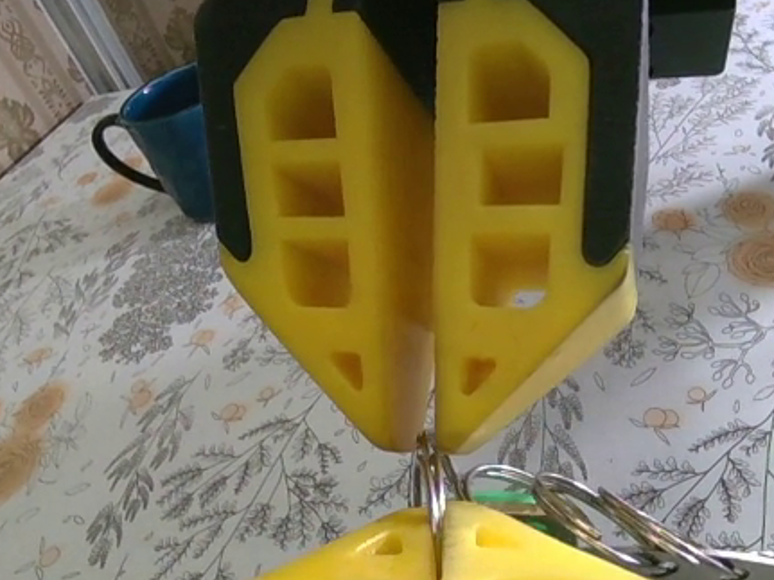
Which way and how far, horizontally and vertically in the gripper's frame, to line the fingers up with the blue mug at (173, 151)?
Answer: left by 16.8 cm, down by 4.7 cm
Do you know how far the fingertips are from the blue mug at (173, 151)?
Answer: 41.3 cm
